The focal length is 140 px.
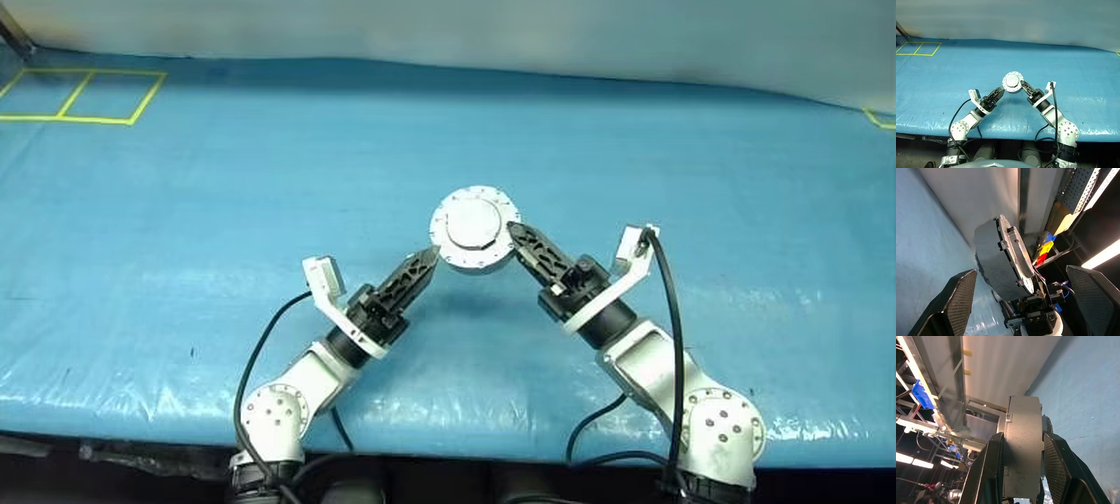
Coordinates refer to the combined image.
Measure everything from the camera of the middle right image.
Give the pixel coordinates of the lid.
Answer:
[1016,257]

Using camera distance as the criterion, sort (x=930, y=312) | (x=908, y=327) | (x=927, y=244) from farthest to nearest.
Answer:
(x=927, y=244)
(x=908, y=327)
(x=930, y=312)

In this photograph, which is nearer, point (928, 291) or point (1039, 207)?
point (928, 291)

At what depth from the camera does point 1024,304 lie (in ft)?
0.58

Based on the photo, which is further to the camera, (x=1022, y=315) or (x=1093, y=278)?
(x=1022, y=315)

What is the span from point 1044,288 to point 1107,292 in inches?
5.22

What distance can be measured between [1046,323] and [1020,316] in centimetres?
3.2

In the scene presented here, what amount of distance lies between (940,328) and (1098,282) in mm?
81

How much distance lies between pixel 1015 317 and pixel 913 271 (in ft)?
0.51

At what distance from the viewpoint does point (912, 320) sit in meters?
0.14

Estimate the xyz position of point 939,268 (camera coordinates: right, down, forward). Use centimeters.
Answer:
(-13.9, 2.8, 27.7)

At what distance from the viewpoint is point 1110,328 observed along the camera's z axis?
0.06m

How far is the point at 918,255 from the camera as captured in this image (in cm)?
21.9

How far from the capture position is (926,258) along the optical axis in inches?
9.48

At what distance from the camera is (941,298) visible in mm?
66

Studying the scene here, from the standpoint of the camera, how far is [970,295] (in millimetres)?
96

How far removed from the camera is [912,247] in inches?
8.37

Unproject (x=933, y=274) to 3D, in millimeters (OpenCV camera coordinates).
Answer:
(-130, 35, 236)
